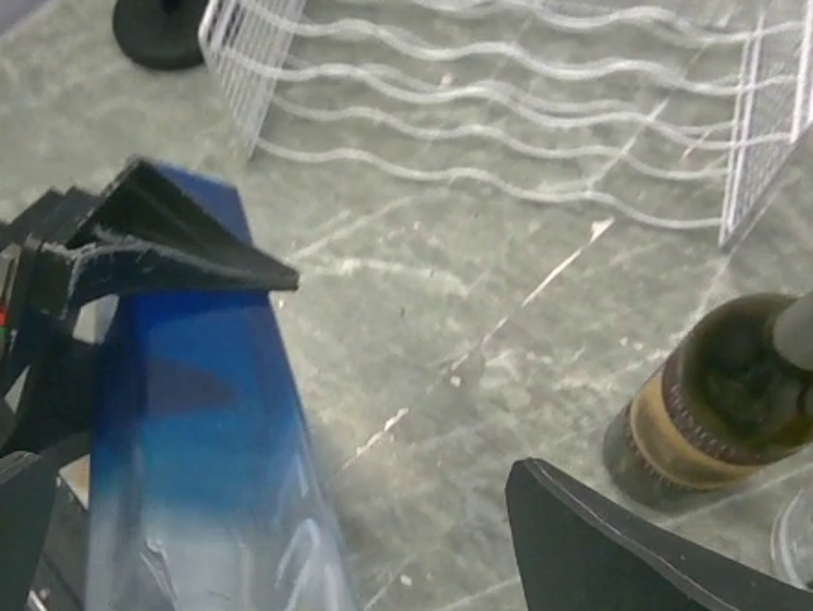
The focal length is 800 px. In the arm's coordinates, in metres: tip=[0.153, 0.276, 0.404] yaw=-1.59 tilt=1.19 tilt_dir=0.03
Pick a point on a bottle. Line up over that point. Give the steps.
Bottle: pixel (745, 396)
Where the gripper would land: (328, 526)
Error right in the image ≈ 0.174 m
Error up in the image ≈ 0.068 m
Image right, in the arm's axes = (cos(yaw), sin(yaw)) = (cos(-1.59), sin(-1.59)) = (-0.019, -1.000)
Image up, in the arm's axes = (-sin(yaw), cos(yaw)) = (1.000, -0.019)
Move = error right · image right + error up · image up = 0.174 · (-0.019, -1.000) + 0.068 · (1.000, -0.019) = (0.065, -0.175) m
New position = tip + move = (0.153, 0.276) + (0.065, -0.175) = (0.218, 0.101) m
Length of the move = √(0.065² + (-0.175)²) = 0.187 m
Already lined up (within 0.02 m)? 0.187 ≥ 0.02, so no
